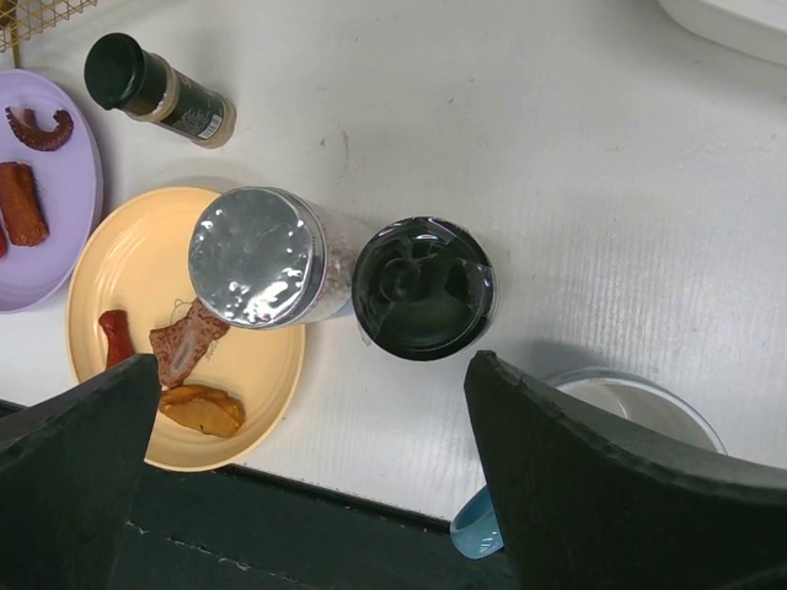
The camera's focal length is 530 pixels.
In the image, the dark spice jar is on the left.
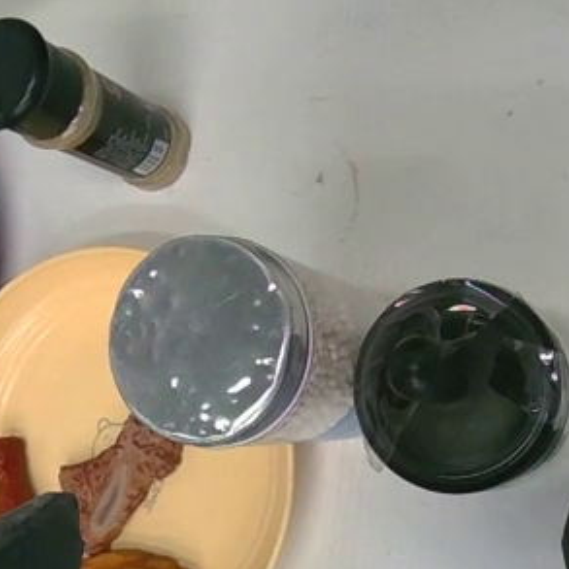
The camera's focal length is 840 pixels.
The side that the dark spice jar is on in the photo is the left.
